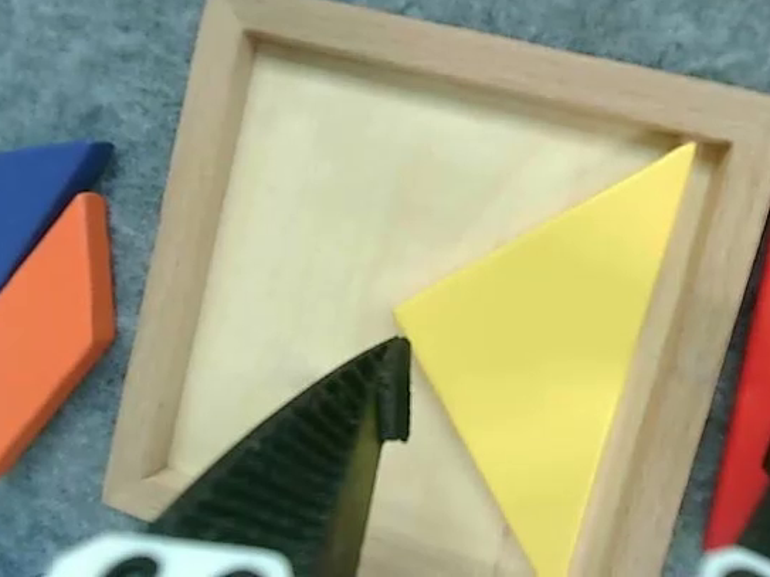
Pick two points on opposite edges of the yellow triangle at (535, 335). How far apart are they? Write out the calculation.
Physical size ≈ 4.4 cm
Edge pixels: (413, 297), (629, 364)
Size in pixels = √((629 - 413)² + (364 - 297)²) = 226 px
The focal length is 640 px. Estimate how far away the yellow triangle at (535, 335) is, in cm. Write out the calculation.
Distance = focal length · physical size / size in pixels = 640 · 4.4 / 226 = 12.5 cm
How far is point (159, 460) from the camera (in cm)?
14.5
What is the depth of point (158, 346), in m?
0.141
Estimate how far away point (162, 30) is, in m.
0.147
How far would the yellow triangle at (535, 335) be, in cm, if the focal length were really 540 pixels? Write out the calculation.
Distance = focal length · physical size / size in pixels = 540 · 4.4 / 226 = 10.5 cm
